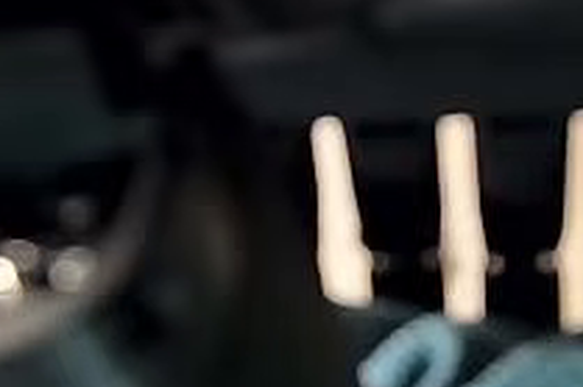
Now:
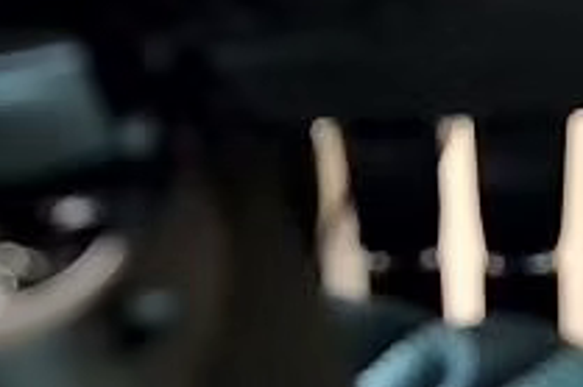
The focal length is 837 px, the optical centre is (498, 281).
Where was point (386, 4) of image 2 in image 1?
on the gripper
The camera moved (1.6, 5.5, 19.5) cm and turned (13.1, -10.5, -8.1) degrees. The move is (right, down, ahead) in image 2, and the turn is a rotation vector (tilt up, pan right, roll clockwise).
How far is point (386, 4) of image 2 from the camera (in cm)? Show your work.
Match in image 1: it moves with the camera, so can't triangulate
Depth by eye ~ 5.7 cm
